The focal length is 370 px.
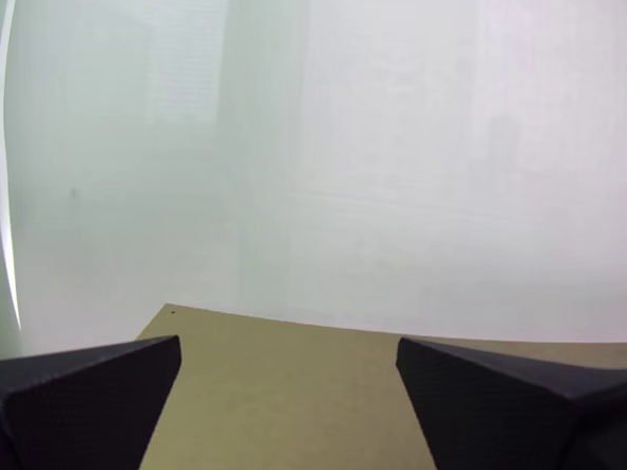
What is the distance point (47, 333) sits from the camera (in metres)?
0.625

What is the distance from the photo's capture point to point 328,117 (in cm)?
51.1

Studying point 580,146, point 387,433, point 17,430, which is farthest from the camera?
point 580,146

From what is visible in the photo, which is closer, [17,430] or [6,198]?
[17,430]

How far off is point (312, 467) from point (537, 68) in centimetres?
64.8

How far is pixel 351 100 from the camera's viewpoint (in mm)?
503

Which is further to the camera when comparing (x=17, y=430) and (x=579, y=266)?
(x=579, y=266)

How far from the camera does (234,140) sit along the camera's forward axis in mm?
521

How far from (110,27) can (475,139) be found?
2.021 ft

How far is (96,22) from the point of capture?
1.531 ft

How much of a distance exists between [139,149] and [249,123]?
18.4 centimetres

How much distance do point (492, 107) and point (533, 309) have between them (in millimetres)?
363

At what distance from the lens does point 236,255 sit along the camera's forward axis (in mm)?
566

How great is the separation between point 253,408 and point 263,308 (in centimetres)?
22.3

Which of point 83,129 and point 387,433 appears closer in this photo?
point 387,433

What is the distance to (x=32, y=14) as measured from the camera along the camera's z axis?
45.4cm

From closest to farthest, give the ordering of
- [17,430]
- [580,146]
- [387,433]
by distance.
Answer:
[17,430], [387,433], [580,146]

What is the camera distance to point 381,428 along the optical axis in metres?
0.366

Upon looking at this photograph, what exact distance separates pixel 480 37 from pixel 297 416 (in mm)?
591

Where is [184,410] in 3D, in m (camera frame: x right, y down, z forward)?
(-0.142, 0.194, 0.356)

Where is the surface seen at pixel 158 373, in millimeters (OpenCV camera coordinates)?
(-40, 36, 85)

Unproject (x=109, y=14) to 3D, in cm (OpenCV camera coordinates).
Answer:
(-33.3, -37.9, 46.3)

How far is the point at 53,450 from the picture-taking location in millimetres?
42
